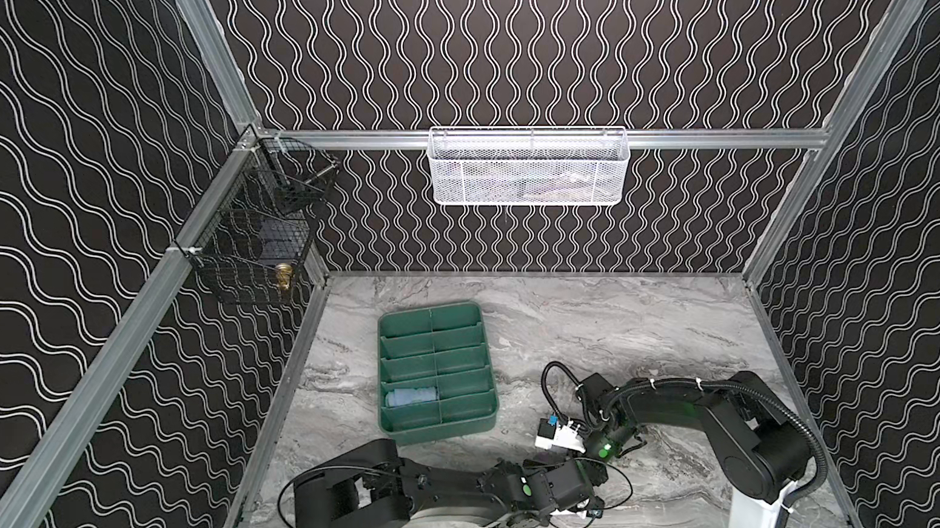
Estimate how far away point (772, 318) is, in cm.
119.8
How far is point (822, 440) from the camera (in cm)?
98.5
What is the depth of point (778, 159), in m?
0.999
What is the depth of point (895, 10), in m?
0.768
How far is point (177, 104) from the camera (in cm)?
74.9
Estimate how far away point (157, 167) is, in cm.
69.9
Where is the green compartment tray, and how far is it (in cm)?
(444, 347), 102.4 cm
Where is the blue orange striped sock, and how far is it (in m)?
(406, 394), 0.947 m
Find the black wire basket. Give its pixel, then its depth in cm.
(257, 236), 93.9 cm
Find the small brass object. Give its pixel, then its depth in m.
(282, 271), 0.831 m
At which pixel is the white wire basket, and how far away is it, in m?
(538, 167), 1.040 m
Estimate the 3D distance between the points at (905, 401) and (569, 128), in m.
0.794
